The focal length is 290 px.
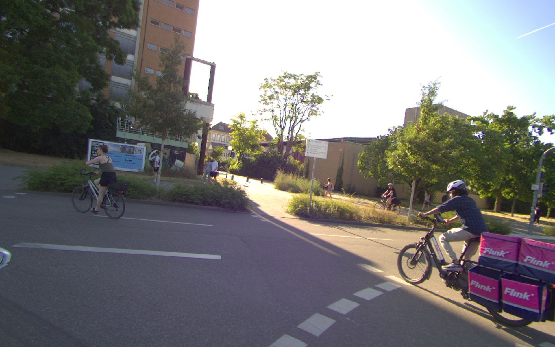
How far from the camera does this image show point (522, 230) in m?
19.3

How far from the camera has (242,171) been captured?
47.4 metres

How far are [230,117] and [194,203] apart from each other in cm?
4117

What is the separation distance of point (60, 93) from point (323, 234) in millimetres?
19432

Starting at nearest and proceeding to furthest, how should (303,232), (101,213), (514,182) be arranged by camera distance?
(101,213), (303,232), (514,182)

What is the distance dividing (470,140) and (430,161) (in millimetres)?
9524

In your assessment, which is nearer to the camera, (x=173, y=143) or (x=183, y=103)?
(x=183, y=103)

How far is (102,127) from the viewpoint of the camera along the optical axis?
25.5m

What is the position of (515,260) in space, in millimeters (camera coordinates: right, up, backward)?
(3047, -982, -3674)

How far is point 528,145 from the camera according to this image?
94.6ft

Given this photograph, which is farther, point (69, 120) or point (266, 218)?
point (69, 120)

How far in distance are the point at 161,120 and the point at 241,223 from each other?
5111 mm

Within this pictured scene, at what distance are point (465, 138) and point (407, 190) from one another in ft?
61.5

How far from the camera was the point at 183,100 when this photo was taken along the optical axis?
1099 centimetres

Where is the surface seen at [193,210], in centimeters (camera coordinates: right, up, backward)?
(-313, -104, -1044)

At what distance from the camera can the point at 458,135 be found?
21.9 m

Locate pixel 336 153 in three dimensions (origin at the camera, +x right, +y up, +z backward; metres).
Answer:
(6.93, 3.28, -34.34)

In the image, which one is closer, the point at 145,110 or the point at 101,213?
the point at 101,213

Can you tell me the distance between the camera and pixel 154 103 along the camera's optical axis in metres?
10.9

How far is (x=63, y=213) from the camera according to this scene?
7150mm

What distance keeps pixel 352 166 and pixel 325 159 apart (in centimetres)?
2137

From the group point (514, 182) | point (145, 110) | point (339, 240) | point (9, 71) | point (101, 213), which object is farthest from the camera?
point (514, 182)

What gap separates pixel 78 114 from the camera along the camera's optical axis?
19.7m
